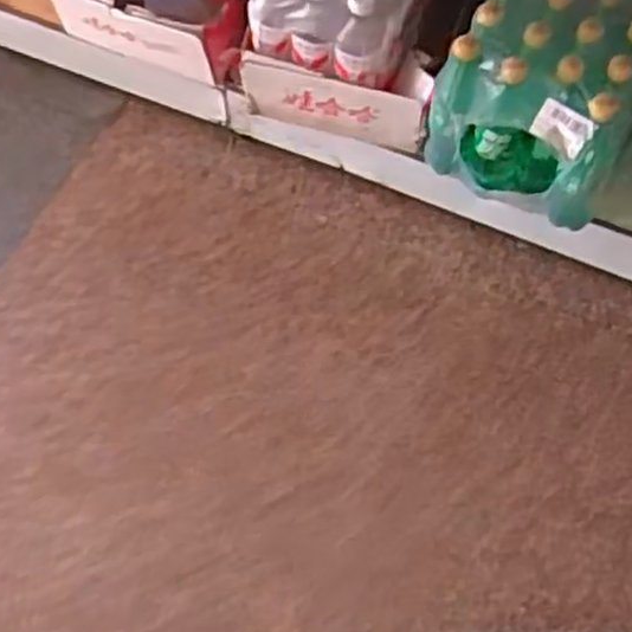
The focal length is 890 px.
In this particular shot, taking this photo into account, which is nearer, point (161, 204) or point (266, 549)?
point (266, 549)

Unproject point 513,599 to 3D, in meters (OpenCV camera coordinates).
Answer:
(0.237, 0.336, 1.087)

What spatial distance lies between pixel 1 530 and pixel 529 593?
0.65 meters

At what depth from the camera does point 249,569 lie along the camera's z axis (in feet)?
3.71

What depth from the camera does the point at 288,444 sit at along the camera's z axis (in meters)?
1.18

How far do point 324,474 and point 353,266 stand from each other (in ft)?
0.98

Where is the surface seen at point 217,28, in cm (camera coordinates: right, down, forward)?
(-13.0, -38.0, 116.9)

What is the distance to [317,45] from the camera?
1.08 meters

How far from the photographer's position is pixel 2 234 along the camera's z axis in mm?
1296

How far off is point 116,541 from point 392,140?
0.61m

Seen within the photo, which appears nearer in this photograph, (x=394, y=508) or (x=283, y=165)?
(x=394, y=508)

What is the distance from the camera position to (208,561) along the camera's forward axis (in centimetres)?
113.6

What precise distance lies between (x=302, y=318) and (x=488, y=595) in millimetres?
433

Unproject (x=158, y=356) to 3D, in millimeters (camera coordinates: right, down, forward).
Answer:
(-211, 53, 1246)

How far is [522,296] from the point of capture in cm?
123.5

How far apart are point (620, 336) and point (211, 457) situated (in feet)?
1.87

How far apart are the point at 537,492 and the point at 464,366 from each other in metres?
0.19

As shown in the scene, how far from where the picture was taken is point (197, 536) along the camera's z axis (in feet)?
3.76

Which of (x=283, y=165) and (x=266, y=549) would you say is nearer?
(x=266, y=549)

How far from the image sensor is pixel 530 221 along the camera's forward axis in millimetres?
1227

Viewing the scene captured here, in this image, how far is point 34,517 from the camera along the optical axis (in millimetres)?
1168
